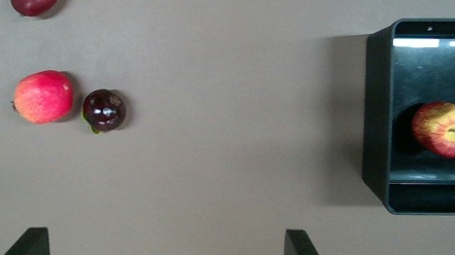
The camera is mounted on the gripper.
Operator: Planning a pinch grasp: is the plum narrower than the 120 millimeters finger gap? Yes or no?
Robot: Yes
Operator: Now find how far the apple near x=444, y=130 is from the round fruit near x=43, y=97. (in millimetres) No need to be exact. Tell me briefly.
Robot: Looks like 531 millimeters.
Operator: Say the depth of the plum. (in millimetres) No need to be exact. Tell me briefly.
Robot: Looks like 550 millimeters.
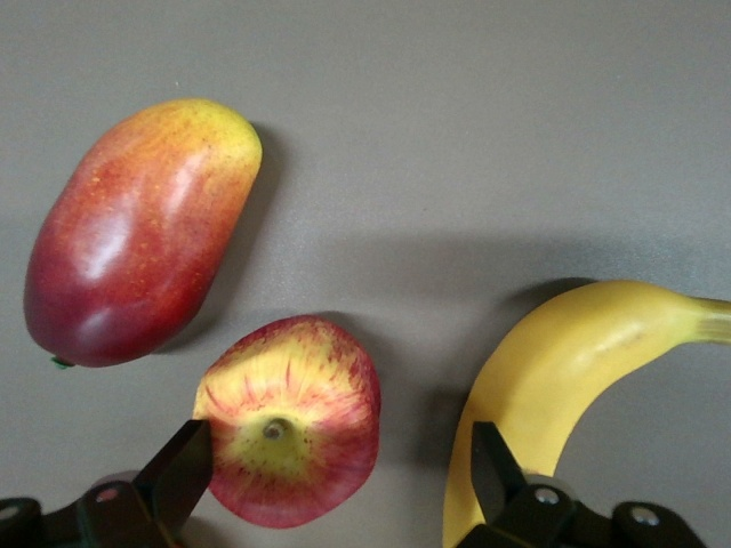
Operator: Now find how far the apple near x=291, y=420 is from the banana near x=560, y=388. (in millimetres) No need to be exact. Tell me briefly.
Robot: Looks like 99 millimeters.
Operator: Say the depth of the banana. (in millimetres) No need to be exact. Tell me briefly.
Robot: Looks like 164 millimeters.
